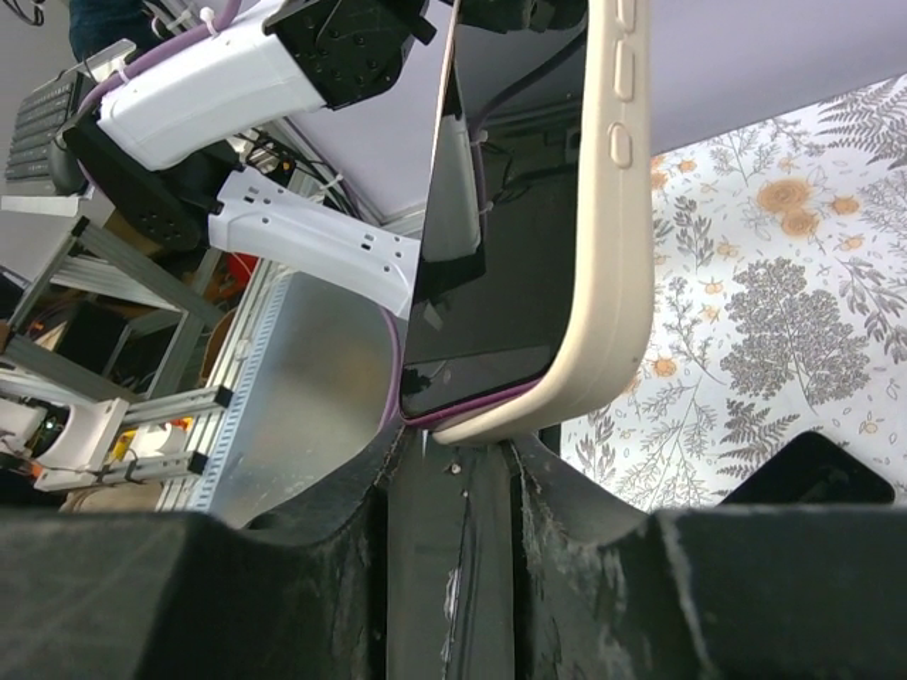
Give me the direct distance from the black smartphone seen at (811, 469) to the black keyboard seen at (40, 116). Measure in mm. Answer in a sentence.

A straight line from the black smartphone seen at (811, 469) to the black keyboard seen at (40, 116) would be 947mm long.

